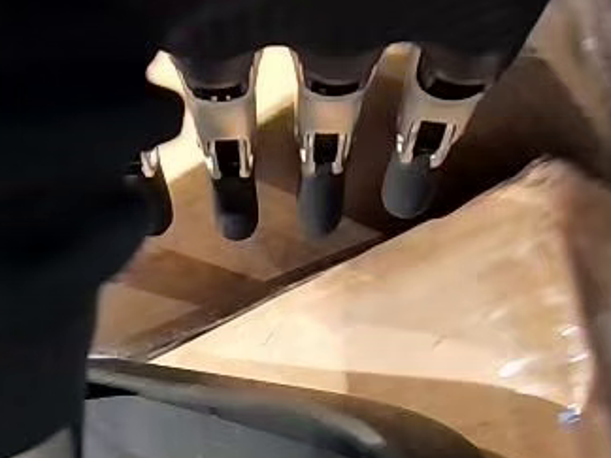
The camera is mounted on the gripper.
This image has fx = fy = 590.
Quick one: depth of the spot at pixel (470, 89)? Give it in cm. 12 centimeters
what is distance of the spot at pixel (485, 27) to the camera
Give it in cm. 9 centimeters
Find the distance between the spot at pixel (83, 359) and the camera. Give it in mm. 66 millimeters
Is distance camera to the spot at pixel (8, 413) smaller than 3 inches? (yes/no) Yes
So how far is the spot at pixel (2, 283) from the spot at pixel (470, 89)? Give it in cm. 10 centimeters
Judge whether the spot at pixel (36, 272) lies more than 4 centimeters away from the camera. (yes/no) Yes
